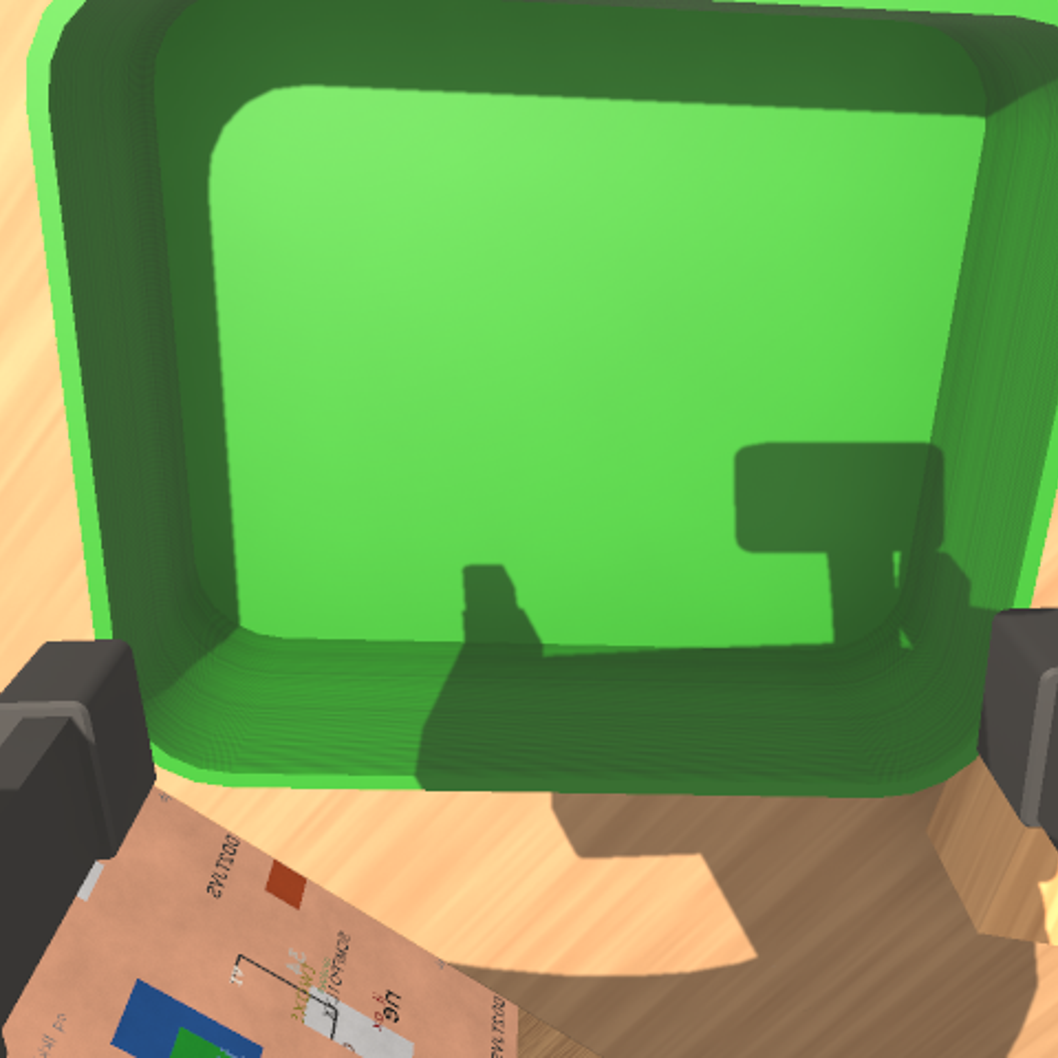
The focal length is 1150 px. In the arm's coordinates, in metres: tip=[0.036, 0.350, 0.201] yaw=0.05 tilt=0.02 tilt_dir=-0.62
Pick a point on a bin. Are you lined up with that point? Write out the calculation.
Bin: pixel (569, 375)
Spot straight below the gripper: (540, 330)
Error right in the image ≈ 0.007 m
Error up in the image ≈ -0.012 m
Image right, in the arm's axes = (cos(yaw), sin(yaw)) = (cos(0.05), sin(0.05)) = (0.999, 0.050)
Image up, in the arm's axes = (-sin(yaw), cos(yaw)) = (-0.050, 0.999)
Move = error right * image right + error up * image up = 0.007 * (0.999, 0.050) + (-0.012) * (-0.050, 0.999) = (0.008, -0.012) m
Goal = tip + move = (0.036, 0.350) + (0.008, -0.012) = (0.044, 0.338) m
Length of the move = sqrt(0.008^2 + (-0.012)^2) = 0.014 m
Lined up (within 0.02 m)? 0.014 < 0.02, so yes
